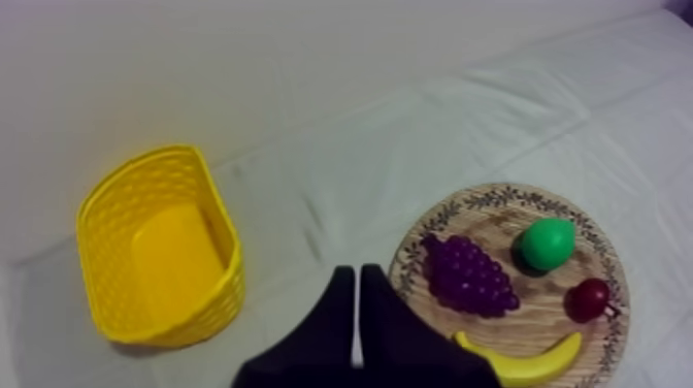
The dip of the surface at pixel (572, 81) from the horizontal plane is 0°.
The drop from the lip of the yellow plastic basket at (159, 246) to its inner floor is 0.106m.
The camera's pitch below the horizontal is 58°.
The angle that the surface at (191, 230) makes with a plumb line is 89°.
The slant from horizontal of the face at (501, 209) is 8°.
